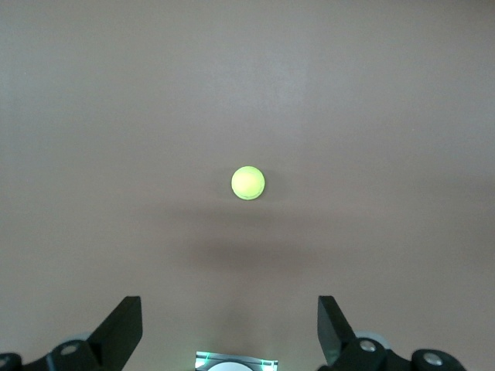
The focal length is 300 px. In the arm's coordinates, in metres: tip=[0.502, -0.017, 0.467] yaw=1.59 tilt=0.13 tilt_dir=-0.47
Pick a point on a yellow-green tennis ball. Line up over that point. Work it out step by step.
Yellow-green tennis ball: pixel (248, 179)
Where the gripper would land: (257, 176)
Error right in the picture ≈ -0.017 m
Error up in the picture ≈ -0.004 m
Picture right, in the arm's axes = (cos(yaw), sin(yaw)) = (cos(1.59), sin(1.59)) = (-0.019, 1.000)
Picture up, in the arm's axes = (-sin(yaw), cos(yaw)) = (-1.000, -0.019)
Move = error right × picture right + error up × picture up = -0.017 × (-0.019, 1.000) + (-0.004) × (-1.000, -0.019) = (0.004, -0.017) m
Target = tip + move = (0.502, -0.017) + (0.004, -0.017) = (0.506, -0.034) m
Distance to move = √(0.004² + (-0.017)²) = 0.017 m
Lined up to begin with (within 0.02 m)? 0.017 < 0.02, so yes
